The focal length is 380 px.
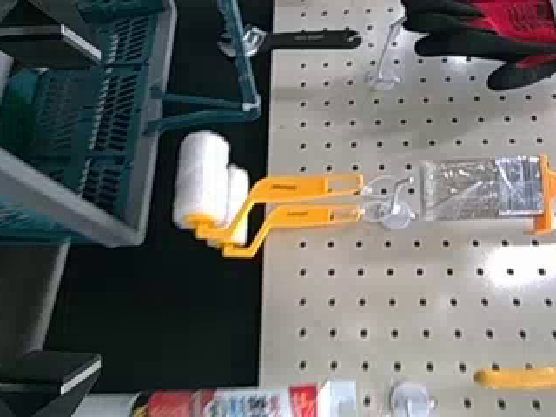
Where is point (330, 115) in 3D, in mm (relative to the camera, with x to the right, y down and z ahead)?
(63, -110, 443)

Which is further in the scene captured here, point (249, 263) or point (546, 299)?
point (249, 263)

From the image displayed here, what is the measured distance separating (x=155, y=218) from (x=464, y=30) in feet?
1.292

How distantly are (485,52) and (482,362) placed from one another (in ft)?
0.927

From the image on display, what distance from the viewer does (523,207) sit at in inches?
11.68

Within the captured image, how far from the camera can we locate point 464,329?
346 mm

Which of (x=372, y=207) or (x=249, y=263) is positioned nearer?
(x=372, y=207)

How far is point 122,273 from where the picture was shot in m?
0.461

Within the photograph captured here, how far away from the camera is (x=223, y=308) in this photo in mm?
428

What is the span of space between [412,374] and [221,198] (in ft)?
0.764

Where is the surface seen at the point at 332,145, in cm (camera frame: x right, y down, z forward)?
(6.2, -7.2, 42.8)

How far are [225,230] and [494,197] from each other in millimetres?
220

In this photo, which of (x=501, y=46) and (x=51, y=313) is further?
(x=51, y=313)

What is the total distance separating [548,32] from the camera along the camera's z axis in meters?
0.337

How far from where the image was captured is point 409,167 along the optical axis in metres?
0.413

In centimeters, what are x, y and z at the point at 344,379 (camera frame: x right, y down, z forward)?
(6.1, 15.6, 34.3)

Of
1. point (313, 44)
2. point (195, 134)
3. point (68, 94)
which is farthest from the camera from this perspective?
point (68, 94)

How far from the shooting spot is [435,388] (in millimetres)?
333

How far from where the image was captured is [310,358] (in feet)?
1.154

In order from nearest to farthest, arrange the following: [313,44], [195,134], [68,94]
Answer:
[195,134] → [313,44] → [68,94]

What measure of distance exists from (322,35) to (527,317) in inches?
13.35

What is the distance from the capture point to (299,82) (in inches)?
18.29

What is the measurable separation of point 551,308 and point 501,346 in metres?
0.062
